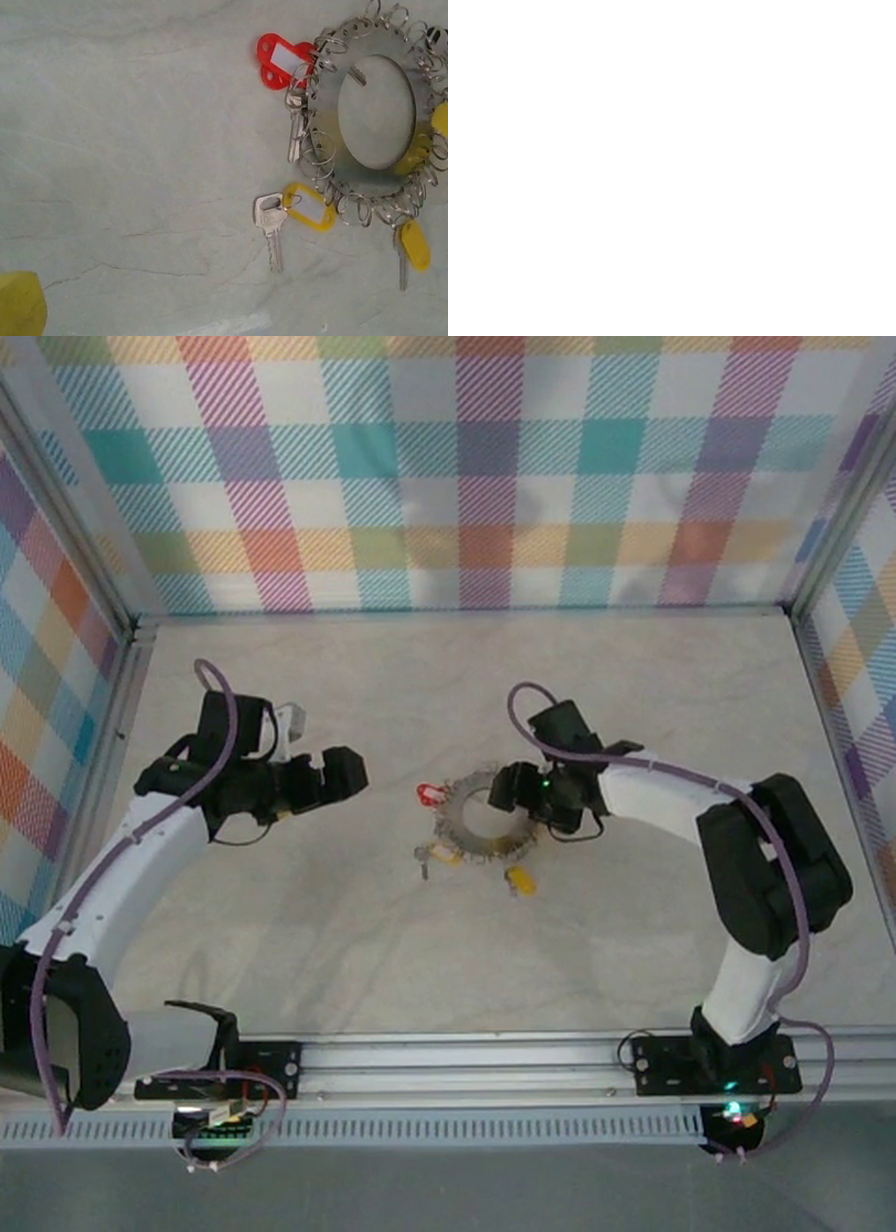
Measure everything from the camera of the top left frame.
Lining my fingers up with the small key at 270,224 takes a sideways move of 0.4 in to the right.
The yellow-headed key at 408,249 is positioned to the gripper's right.
Relative to the gripper, the yellow tag at 309,208 is on the right.
